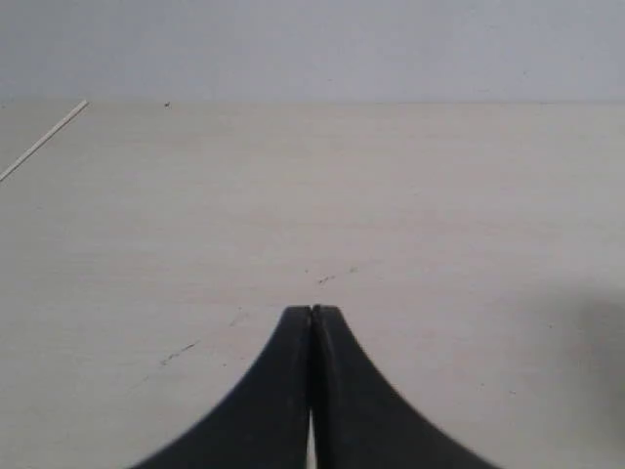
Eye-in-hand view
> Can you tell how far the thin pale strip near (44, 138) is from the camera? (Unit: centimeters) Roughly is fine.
It's 62 cm away.
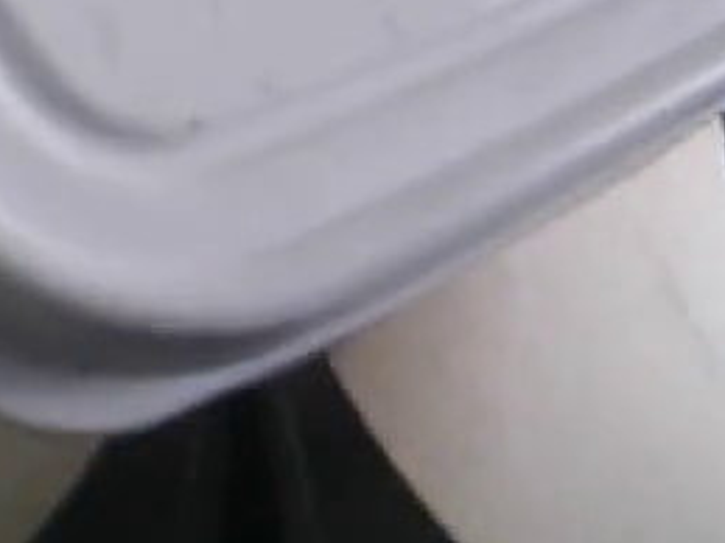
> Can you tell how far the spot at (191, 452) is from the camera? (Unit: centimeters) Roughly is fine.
It's 9 cm away.
